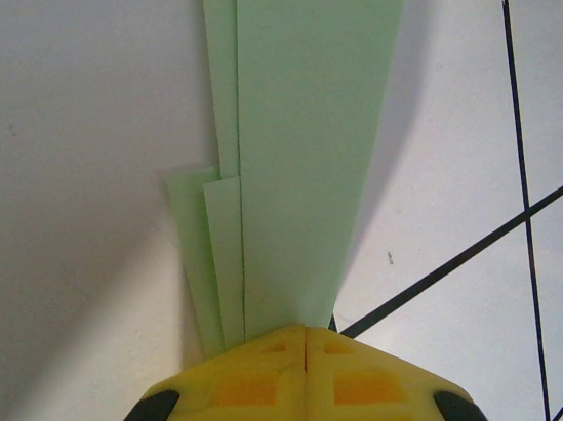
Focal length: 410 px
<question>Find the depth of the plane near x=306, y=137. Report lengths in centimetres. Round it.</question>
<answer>9 cm</answer>
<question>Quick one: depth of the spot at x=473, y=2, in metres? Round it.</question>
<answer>0.12 m</answer>
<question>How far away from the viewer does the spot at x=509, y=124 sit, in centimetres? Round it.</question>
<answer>14 cm</answer>
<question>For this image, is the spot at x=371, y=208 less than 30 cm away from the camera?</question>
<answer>yep</answer>
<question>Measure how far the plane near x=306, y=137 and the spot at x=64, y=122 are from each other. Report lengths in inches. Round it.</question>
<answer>2 in</answer>
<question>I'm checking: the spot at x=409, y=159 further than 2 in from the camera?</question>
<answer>yep</answer>
